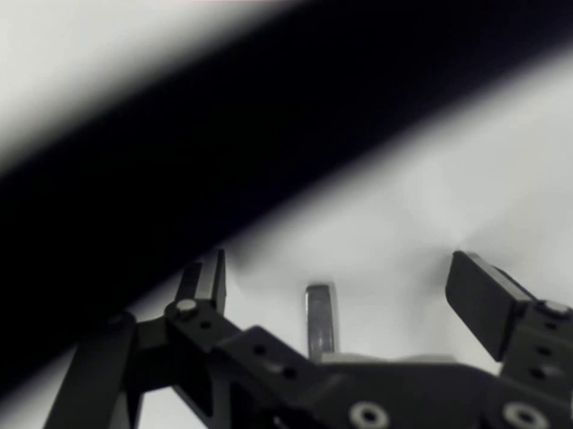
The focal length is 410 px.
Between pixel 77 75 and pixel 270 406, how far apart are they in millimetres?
125

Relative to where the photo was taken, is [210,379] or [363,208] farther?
[363,208]

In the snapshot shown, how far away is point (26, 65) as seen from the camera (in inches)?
5.32

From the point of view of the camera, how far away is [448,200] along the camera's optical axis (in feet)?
0.51

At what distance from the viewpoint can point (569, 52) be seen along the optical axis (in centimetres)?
13.7

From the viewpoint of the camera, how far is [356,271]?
16.4 cm

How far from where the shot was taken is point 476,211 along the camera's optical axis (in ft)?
0.51

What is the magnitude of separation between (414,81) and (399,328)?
9.7 cm

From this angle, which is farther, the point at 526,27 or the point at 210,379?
the point at 526,27

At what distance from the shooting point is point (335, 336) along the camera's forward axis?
16.9cm

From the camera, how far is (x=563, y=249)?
161 mm

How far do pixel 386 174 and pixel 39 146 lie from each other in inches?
5.03

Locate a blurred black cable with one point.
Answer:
(176, 173)

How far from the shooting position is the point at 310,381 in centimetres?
8.0

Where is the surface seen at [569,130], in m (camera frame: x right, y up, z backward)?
(0.095, 0.028, -0.146)

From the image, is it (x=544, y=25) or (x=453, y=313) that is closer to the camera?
(x=544, y=25)

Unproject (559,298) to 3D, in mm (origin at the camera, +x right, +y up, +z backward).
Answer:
(106, -33, -168)

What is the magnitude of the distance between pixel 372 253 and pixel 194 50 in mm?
98
